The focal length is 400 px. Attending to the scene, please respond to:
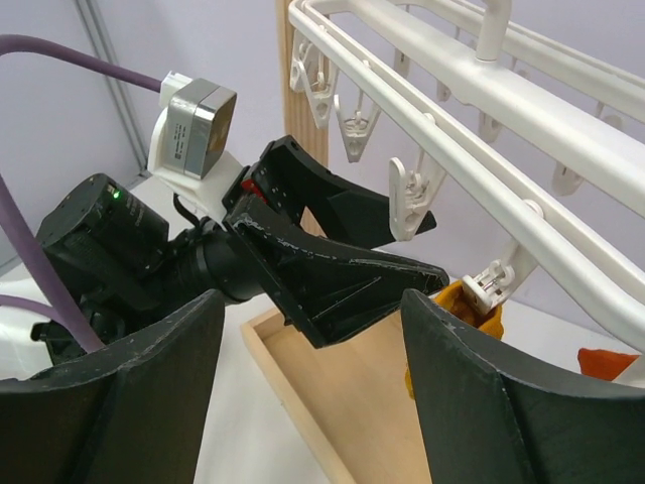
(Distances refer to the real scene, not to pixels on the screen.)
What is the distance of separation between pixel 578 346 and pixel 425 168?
0.58 metres

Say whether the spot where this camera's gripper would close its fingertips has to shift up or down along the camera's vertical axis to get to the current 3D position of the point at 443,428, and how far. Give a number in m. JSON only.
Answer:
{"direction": "down", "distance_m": 0.026}

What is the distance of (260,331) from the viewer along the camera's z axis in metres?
0.61

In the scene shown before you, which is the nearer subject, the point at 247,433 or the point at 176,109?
the point at 176,109

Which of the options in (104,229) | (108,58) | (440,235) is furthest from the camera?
(108,58)

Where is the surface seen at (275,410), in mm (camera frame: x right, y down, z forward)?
(-66, 234, 557)

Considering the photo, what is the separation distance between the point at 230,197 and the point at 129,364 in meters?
0.16

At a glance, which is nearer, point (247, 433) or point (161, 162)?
point (161, 162)

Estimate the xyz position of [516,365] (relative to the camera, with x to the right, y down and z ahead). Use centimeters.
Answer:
(4.0, 2.5, 8.0)

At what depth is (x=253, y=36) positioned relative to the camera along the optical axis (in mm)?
648

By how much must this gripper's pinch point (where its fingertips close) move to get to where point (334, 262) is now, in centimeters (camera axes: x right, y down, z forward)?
(1.0, -1.1, 6.0)

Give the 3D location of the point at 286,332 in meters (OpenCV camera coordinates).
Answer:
(-0.058, 0.141, 0.640)

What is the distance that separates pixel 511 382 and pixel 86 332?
0.22 m

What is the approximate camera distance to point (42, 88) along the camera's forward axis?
0.79 m

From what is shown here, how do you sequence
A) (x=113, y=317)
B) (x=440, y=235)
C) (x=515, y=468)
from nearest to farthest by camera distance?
1. (x=515, y=468)
2. (x=113, y=317)
3. (x=440, y=235)

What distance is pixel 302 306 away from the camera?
223 millimetres

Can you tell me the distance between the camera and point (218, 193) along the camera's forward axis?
0.22m

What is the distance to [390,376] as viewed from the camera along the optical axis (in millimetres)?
583

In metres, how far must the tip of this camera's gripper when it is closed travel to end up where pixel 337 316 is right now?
0.09

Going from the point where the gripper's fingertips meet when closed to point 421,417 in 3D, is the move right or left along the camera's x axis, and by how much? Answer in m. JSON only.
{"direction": "right", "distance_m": 0.034}

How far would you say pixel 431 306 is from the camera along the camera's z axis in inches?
4.86

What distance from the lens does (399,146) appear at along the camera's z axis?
25.31 inches

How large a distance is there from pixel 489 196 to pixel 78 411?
137mm

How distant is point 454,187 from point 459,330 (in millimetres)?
553

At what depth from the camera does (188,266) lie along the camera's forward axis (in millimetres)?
261

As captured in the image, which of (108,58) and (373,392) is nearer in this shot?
(373,392)

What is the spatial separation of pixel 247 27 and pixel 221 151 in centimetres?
51.5
